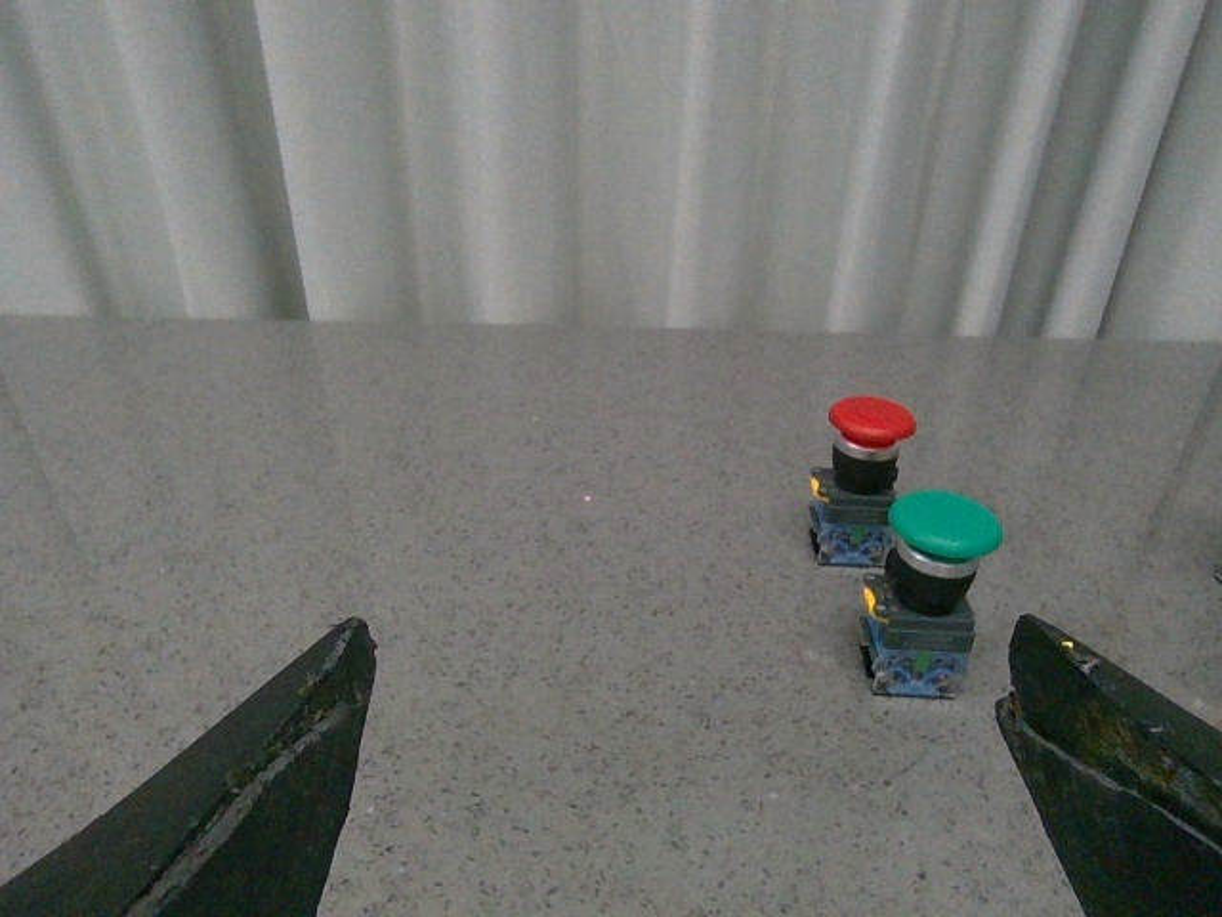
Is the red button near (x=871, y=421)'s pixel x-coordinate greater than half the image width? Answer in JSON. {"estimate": "yes"}
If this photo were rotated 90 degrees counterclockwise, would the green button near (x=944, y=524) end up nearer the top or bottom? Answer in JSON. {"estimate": "top"}
